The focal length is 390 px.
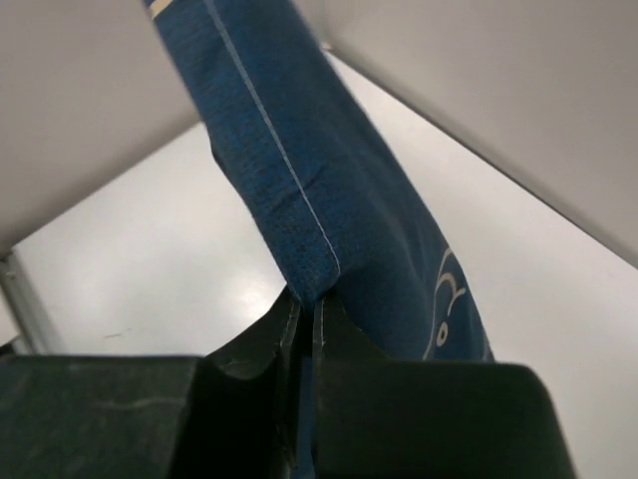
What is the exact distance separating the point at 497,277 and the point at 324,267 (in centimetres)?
50.9

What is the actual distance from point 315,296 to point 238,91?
71mm

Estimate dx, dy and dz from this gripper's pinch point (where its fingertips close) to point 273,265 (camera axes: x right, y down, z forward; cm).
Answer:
(-7.8, 2.6, 45.6)

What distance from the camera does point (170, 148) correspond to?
73.1cm

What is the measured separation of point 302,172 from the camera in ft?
0.430

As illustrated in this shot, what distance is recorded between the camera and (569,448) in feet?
1.527

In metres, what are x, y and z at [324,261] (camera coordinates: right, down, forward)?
(-0.001, 0.008, 0.127)

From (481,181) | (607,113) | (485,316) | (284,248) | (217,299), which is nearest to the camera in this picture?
(284,248)

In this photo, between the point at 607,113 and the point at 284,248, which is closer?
the point at 284,248

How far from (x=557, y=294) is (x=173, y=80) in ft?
2.343

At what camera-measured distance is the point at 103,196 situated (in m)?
0.693

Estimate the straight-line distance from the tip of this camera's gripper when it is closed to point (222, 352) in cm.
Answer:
7.3

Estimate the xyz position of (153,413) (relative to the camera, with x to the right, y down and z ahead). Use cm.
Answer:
(-1.4, 1.4, 3.1)

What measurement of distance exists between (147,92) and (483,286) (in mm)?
637

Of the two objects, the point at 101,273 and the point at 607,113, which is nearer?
the point at 607,113

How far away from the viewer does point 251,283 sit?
595 mm

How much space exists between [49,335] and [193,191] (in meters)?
0.311

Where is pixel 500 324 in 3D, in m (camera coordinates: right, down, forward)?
(0.239, 0.122, 0.538)

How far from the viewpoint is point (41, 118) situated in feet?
1.925

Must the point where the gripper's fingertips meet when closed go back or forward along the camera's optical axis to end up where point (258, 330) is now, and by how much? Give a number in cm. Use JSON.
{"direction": "back", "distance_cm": 5.6}

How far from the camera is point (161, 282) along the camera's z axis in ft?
1.993

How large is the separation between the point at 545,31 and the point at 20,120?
0.722 m

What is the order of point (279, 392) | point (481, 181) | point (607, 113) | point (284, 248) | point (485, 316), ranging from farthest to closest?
point (481, 181)
point (485, 316)
point (607, 113)
point (284, 248)
point (279, 392)

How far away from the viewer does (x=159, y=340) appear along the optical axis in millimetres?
567

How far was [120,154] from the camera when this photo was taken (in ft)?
2.348

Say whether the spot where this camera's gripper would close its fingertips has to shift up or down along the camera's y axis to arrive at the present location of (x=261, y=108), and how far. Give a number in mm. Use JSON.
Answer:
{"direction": "up", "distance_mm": 62}

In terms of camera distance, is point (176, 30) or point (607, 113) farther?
point (607, 113)
